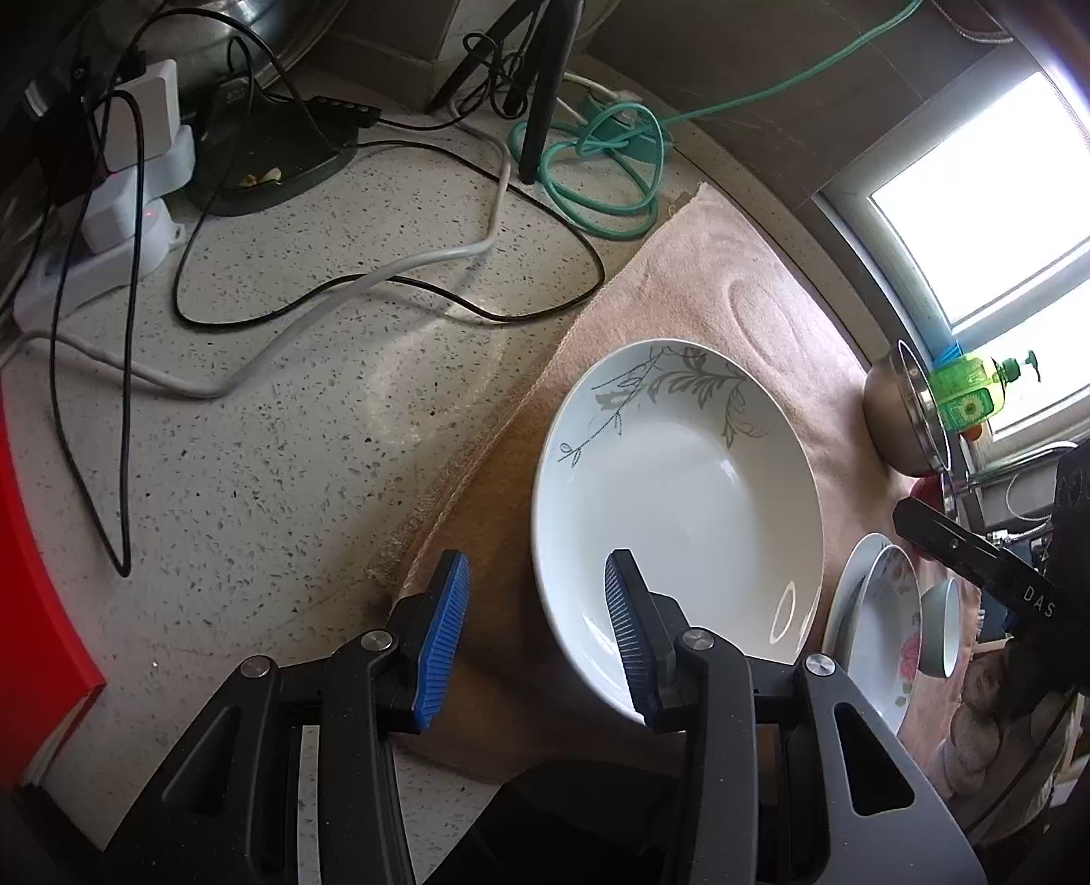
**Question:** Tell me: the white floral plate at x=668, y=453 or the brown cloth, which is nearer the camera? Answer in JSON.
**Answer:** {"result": "brown cloth"}

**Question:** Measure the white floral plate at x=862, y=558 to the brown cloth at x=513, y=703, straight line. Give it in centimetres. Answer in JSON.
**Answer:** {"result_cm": 24.4}

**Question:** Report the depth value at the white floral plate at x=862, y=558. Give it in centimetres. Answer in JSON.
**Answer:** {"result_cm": 21.8}

